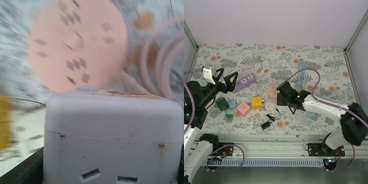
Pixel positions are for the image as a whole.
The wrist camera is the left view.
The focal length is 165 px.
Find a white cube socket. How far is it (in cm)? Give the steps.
Location: (113, 130)
Opposite edges: (45, 136), (182, 136)
Span in pixels = 182 - 45 = 137 px
True span ~ 5.6 cm
Depth = focal length * true span / span in pixels = 165 * 5.6 / 137 = 6.7 cm
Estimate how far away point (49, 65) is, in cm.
15.7
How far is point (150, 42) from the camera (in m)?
0.171
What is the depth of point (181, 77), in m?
0.164
